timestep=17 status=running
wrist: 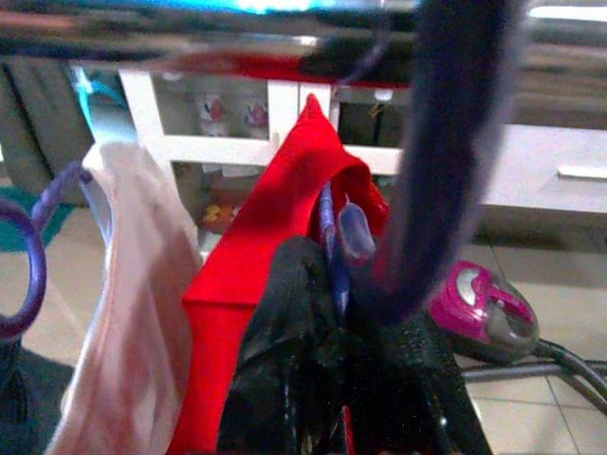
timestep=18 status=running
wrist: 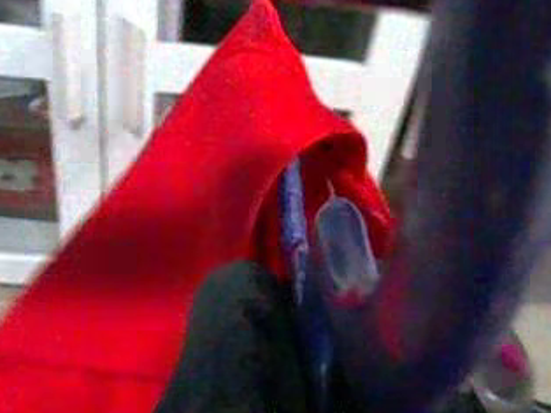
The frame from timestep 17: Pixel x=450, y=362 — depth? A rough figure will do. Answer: approx. 6 centimetres
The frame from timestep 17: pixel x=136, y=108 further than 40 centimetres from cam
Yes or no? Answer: yes
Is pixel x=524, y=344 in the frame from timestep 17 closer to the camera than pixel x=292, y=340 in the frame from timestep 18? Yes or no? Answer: no
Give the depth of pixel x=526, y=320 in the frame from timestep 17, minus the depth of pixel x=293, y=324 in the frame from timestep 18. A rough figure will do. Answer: 82 centimetres
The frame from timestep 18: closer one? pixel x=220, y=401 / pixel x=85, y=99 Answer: pixel x=220, y=401
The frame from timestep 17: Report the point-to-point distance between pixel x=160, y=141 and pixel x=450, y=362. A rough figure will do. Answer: approx. 84 centimetres
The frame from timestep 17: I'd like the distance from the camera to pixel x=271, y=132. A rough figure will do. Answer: approx. 79 centimetres
